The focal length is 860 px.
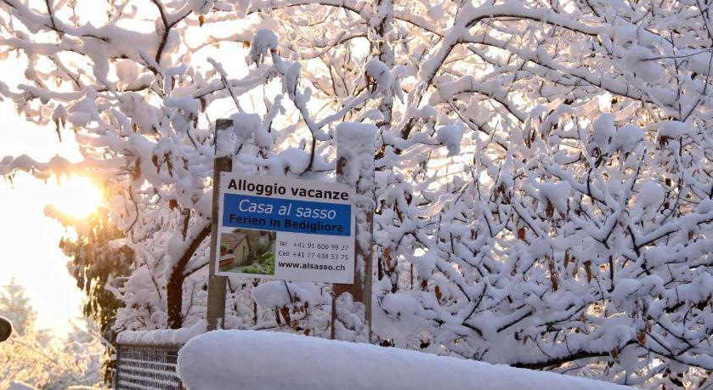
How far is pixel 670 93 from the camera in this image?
21.4 ft

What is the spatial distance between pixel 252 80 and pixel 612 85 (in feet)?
10.3

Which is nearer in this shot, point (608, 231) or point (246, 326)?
point (608, 231)

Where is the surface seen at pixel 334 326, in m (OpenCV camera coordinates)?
(-0.13, 0.79, 5.18)

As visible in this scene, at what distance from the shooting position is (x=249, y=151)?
641 centimetres

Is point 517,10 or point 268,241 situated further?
point 517,10

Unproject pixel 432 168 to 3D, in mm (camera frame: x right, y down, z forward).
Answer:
(784, -270, 8836)

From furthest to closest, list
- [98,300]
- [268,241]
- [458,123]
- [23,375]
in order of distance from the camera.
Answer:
[23,375]
[98,300]
[458,123]
[268,241]

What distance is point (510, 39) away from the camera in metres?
8.25

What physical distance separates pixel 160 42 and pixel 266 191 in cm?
194

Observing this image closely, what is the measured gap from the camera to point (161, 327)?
29.5ft

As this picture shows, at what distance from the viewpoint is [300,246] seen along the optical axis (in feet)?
16.5

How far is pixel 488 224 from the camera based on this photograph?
6704mm

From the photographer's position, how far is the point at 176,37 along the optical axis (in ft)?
21.1

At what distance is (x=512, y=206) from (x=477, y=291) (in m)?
0.75

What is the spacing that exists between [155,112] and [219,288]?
1.59 meters

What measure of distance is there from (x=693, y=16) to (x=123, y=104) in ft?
16.2

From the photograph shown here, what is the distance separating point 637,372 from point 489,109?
3.07 metres

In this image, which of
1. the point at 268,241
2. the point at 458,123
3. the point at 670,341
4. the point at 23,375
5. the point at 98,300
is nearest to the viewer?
the point at 268,241

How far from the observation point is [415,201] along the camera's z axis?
747 cm

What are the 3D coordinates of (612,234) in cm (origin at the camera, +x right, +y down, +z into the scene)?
(172, 26, 579)

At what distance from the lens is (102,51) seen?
6246 millimetres

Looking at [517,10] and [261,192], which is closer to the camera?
[261,192]
